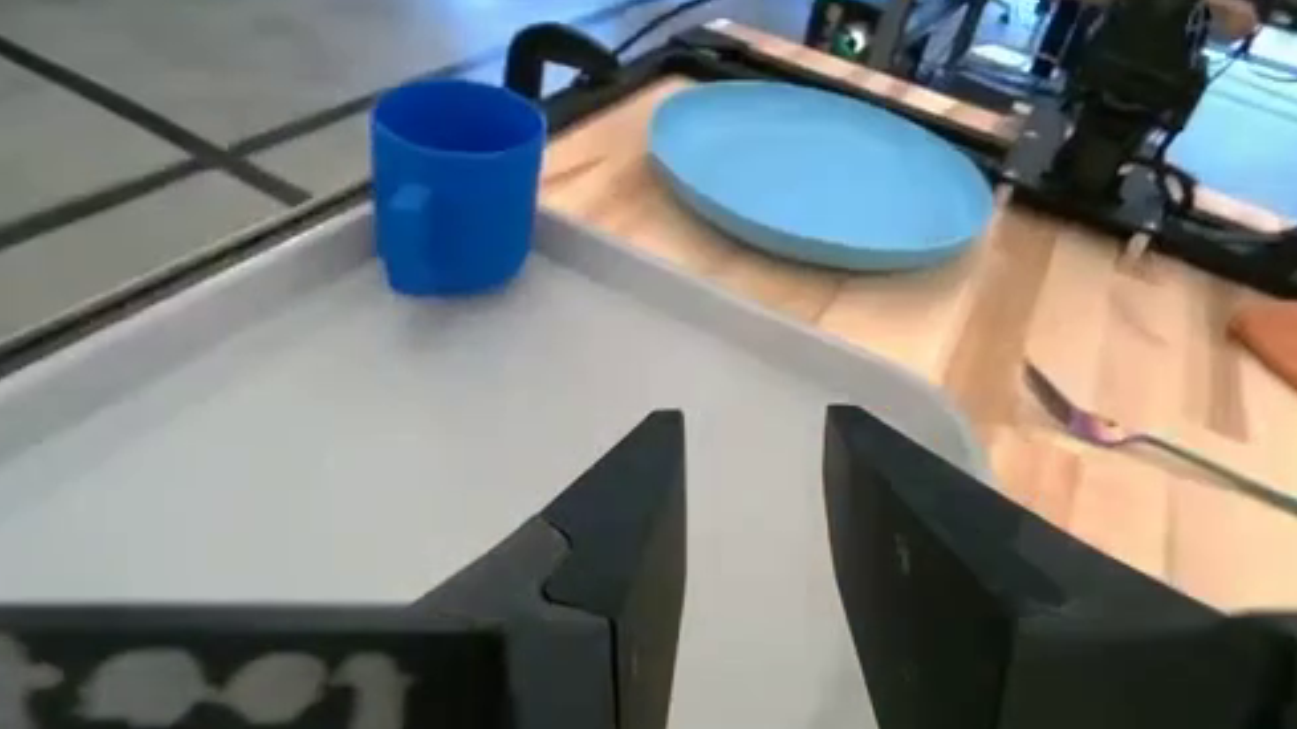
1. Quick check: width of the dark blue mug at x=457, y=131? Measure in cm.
8.0 centimeters wide.
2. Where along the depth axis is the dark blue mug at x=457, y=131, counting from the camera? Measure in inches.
Roughly 18.8 inches.
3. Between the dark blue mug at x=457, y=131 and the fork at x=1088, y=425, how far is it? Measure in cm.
About 39.1 centimeters, straight-line.
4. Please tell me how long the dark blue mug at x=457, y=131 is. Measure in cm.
Maybe 11.7 centimeters.
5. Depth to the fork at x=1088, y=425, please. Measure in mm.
Roughly 483 millimeters from the viewpoint.
